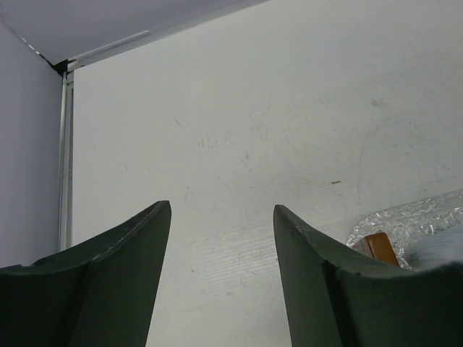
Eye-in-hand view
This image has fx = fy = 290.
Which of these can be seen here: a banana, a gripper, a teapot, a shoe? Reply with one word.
Gripper
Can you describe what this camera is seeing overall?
Two dark gripper fingers reach in from the bottom over a mostly empty, pale grey surface. At the lower right there is a small brown block-like item beside some clear, crinkly-looking material and a greyish object. Metal-looking strips run along the left and top edges of the surface.
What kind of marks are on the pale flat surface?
A few small dark specks
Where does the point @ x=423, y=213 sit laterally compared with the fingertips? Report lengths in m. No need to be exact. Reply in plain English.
Around 0.23 m to the right.
